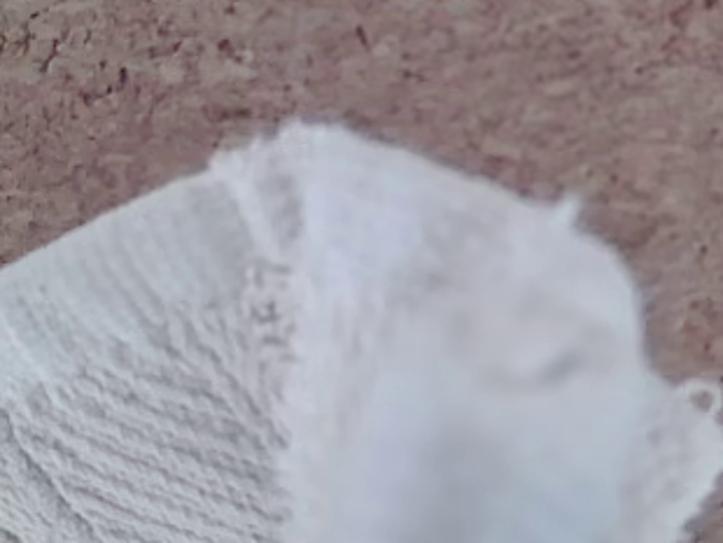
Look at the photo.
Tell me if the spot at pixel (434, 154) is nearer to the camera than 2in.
No
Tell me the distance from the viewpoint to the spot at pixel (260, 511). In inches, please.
3.9in, roughly.
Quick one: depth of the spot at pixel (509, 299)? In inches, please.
Looks like 3.4in.
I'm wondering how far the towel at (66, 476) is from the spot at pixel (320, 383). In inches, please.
Approximately 1.0in.
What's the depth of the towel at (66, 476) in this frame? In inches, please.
It's 4.0in away.
